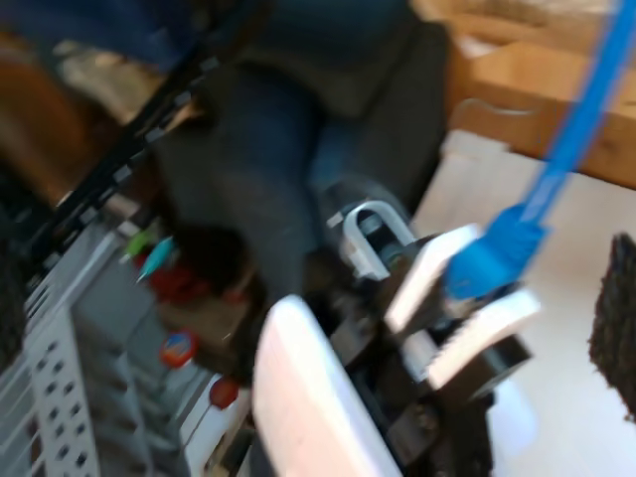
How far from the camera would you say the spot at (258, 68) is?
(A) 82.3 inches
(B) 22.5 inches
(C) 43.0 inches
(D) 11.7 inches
(C)
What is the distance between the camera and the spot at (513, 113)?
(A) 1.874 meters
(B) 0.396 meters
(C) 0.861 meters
(A)
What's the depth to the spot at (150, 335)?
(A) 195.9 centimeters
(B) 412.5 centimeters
(B)
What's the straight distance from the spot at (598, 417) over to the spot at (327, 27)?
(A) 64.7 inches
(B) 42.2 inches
(B)
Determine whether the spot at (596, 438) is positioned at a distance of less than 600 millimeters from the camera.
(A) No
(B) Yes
(A)
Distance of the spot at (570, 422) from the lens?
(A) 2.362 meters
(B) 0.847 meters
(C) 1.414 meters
(C)
